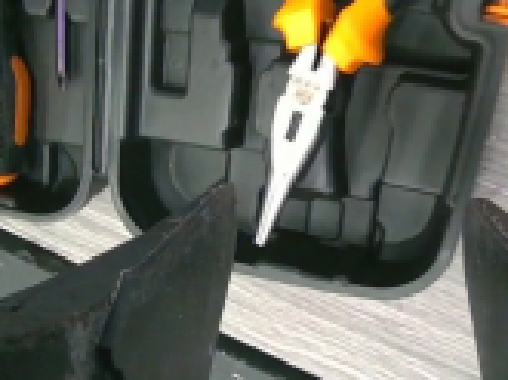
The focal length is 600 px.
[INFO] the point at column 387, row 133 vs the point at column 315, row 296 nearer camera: point at column 387, row 133
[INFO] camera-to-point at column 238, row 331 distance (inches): 11.7
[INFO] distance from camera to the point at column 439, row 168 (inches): 8.2
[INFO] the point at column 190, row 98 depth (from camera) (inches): 9.5
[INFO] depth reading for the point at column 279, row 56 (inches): 9.1
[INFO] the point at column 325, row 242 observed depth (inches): 10.0
